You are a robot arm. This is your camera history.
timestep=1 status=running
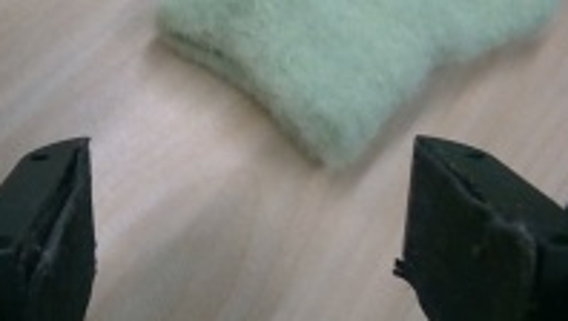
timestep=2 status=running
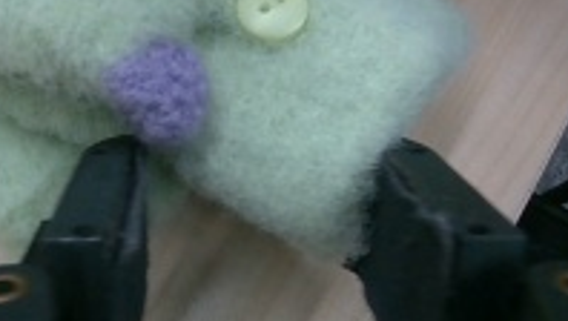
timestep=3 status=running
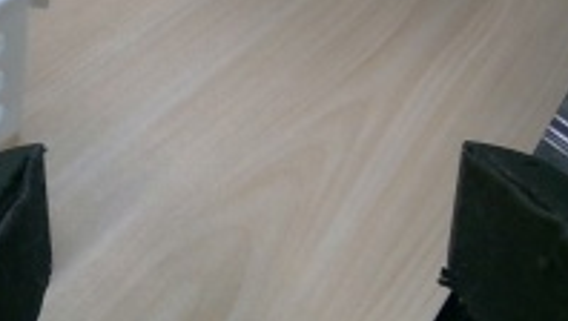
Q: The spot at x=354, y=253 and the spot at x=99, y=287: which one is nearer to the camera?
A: The spot at x=99, y=287
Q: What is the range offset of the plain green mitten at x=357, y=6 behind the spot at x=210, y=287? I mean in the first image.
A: 22 millimeters
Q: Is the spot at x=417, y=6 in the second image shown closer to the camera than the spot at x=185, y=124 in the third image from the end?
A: Yes
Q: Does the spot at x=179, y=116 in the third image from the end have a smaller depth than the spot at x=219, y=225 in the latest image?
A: Yes
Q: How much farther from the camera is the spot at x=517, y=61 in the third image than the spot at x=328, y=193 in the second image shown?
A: 204 millimeters
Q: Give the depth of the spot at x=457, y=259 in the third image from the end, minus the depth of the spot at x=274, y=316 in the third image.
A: -101 millimeters
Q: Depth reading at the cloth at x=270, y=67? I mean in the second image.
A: 104 millimeters
